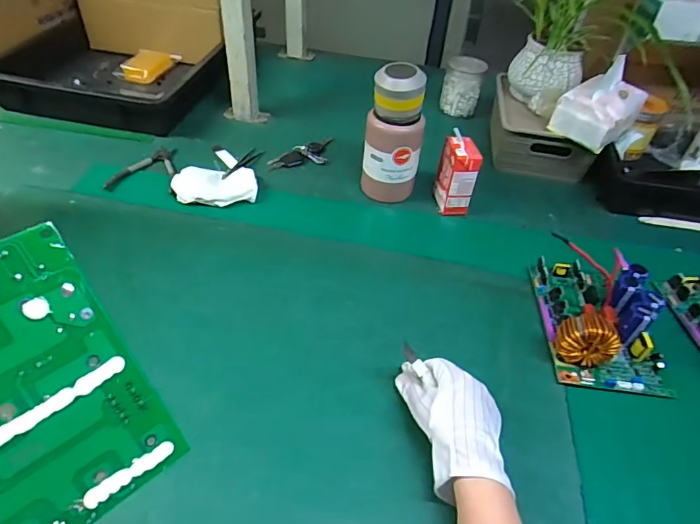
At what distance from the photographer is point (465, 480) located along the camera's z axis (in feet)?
1.309

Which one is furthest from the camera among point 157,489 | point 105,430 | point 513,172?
point 513,172

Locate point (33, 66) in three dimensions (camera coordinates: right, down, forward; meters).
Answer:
(-0.666, -0.411, 0.995)

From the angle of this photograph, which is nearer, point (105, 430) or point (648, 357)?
point (105, 430)

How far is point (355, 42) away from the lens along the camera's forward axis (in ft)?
4.065

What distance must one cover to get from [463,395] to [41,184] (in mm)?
698

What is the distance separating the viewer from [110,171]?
0.773 m

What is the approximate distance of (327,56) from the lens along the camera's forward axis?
46.23 inches

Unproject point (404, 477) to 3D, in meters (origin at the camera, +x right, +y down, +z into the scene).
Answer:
(0.051, 0.204, 0.446)

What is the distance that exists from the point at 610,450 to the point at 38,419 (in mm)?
510

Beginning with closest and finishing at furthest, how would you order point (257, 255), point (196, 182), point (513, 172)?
1. point (257, 255)
2. point (196, 182)
3. point (513, 172)

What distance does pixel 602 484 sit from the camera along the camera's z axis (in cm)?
46.0

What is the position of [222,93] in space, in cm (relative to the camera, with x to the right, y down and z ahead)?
(-25.4, -33.7, 94.4)

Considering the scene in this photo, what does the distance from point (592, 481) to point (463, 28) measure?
2.103 m

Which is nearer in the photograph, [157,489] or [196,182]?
[157,489]

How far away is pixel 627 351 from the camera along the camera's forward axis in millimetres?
567

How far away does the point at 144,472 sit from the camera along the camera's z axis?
24.3 cm

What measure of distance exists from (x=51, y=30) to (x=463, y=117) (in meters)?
0.889

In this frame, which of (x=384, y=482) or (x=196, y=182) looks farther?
(x=196, y=182)

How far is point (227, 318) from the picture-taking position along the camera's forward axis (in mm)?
587

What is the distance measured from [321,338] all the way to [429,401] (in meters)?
0.163

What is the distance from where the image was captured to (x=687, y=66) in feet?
2.878

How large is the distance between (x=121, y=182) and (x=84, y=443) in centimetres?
60.6
